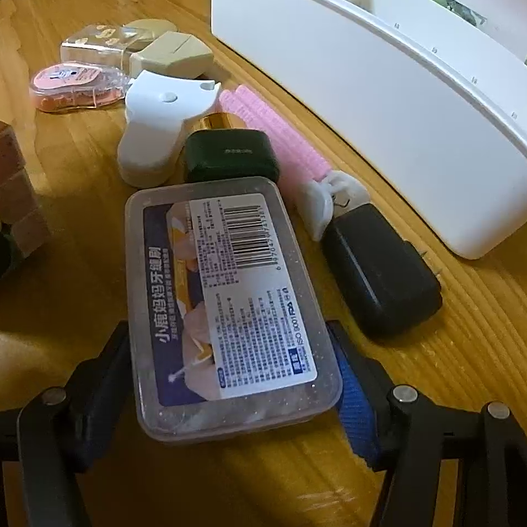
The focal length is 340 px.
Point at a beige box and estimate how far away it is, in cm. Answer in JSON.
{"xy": [171, 56], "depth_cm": 19.7}
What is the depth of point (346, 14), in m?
0.147
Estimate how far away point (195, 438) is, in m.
0.077
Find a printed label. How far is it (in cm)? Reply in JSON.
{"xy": [225, 307], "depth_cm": 9.6}
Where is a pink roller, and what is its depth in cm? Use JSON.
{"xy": [279, 131], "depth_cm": 16.5}
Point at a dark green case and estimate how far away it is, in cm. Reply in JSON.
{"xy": [230, 155], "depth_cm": 12.9}
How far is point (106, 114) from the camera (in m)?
0.191
